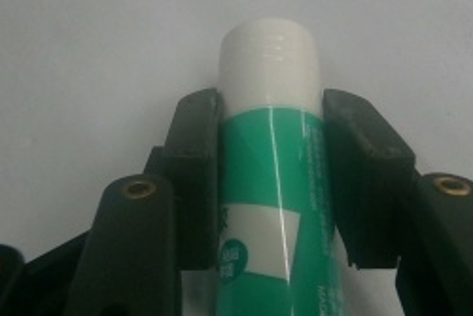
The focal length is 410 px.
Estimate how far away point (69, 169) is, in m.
0.108
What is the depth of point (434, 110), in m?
0.119
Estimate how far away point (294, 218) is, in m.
0.070
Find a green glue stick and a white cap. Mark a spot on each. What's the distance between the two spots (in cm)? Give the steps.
Green glue stick: pixel (279, 301), depth ≈ 6.4 cm
White cap: pixel (267, 57), depth ≈ 8.5 cm
Offset in the image plane ≈ 4.2 cm
Depth offset = 8.5 - 6.4 = 2.1 cm
Distance = sqrt(offset in the image plane^2 + depth offset^2) = sqrt(4.2^2 + 2.1^2) = 4.7 cm
